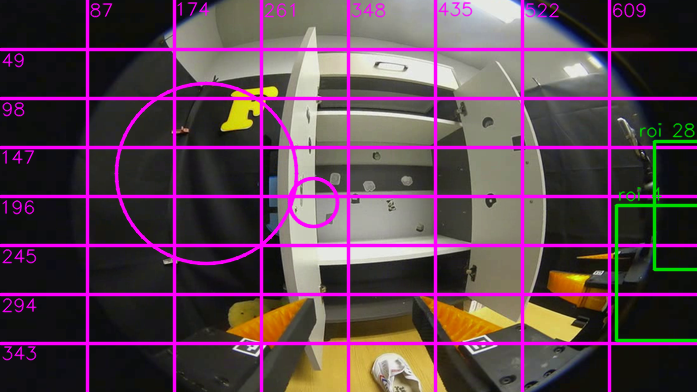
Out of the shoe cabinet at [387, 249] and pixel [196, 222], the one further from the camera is pixel [196, 222].
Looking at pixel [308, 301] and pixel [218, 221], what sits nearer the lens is pixel [308, 301].
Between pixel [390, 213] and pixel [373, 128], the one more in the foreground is pixel [373, 128].
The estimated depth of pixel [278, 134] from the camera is 87 cm.
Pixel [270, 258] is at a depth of 79 cm.
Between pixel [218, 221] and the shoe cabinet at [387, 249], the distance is 77 cm.
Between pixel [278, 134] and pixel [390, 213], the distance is 66 cm.
